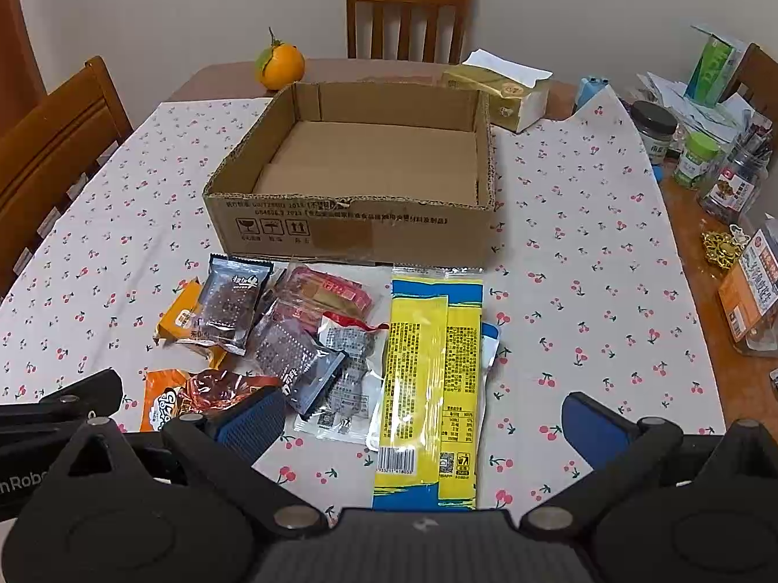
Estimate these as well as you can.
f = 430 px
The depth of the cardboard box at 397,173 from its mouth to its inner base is 6.8 cm.
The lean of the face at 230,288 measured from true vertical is 88 deg.
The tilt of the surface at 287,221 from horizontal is 90 deg.
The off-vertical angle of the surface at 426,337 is 77 deg.
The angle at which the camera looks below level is 52 deg.
